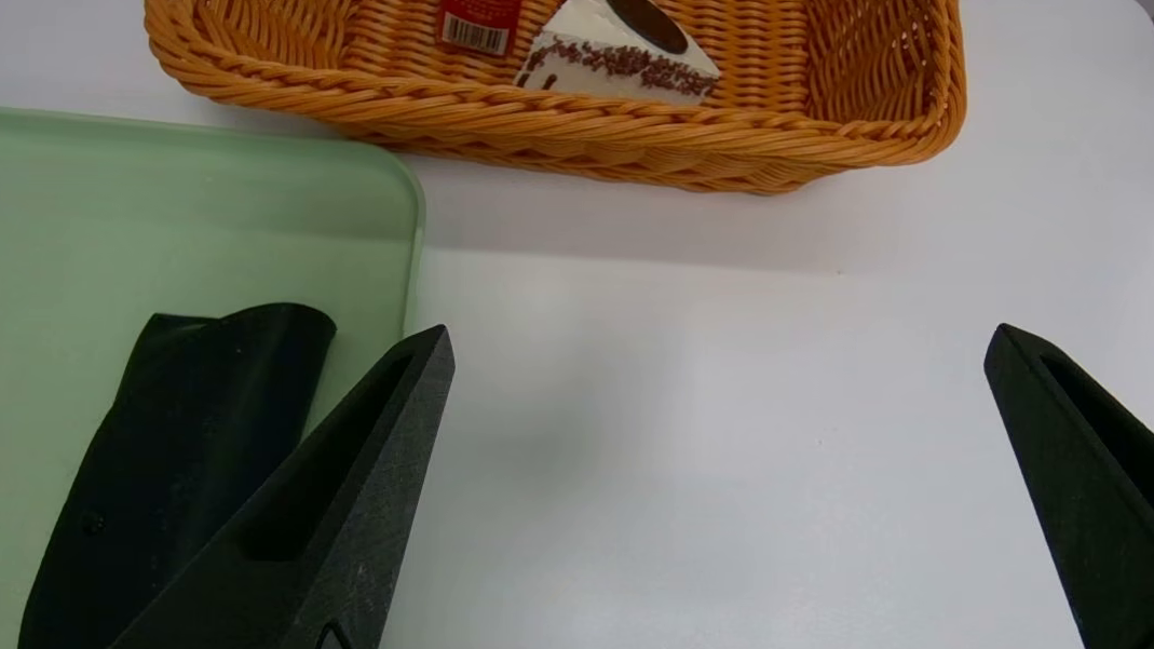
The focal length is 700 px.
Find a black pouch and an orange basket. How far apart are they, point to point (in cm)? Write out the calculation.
Black pouch: pixel (153, 472), depth ≈ 23.6 cm
Orange basket: pixel (608, 137), depth ≈ 24.7 cm
Difference in the image plane ≈ 19.3 cm
Depth difference = 24.7 − 23.6 = 1.1 cm
Total distance = √(difference in the image plane² + depth difference²) = √(19.3² + 1.1²) = 19.3 cm
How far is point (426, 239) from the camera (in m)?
0.317
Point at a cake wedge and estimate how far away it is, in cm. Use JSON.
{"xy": [618, 62], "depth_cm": 26.8}
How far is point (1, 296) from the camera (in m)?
0.281
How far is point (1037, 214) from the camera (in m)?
0.370
